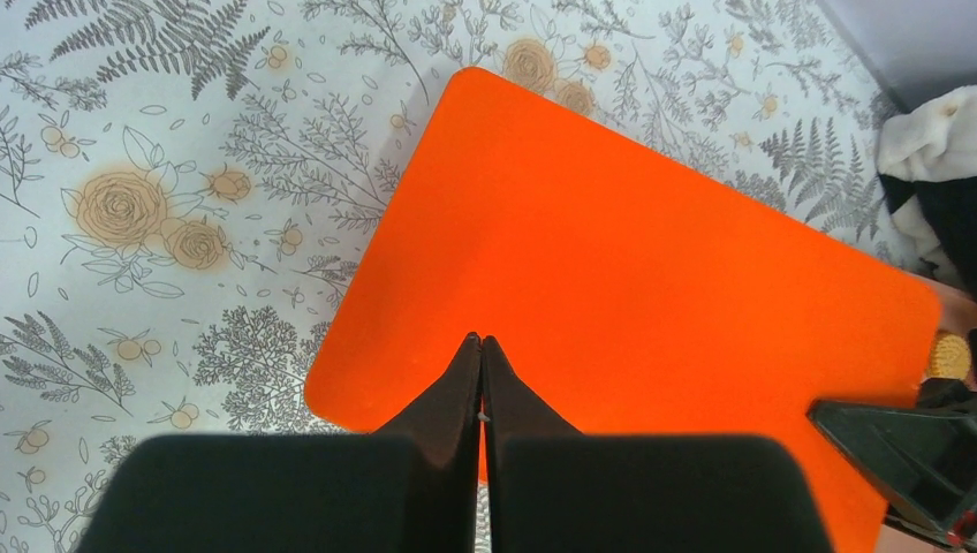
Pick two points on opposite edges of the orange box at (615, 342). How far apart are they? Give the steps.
True size ≈ 27.2 cm
Edge pixels: (377, 232), (825, 440)
Apparent size = √((825 - 377)² + (440 - 232)²) = 494 px
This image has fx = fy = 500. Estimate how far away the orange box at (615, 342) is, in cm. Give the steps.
Depth = focal length × true size / apparent size = 500 × 27.2 / 494 = 27.5 cm
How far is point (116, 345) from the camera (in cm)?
26.8
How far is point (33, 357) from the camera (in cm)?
25.6
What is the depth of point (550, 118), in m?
0.274
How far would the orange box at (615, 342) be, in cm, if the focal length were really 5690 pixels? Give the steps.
Depth = focal length × true size / apparent size = 5690 × 27.2 / 494 = 313.3 cm
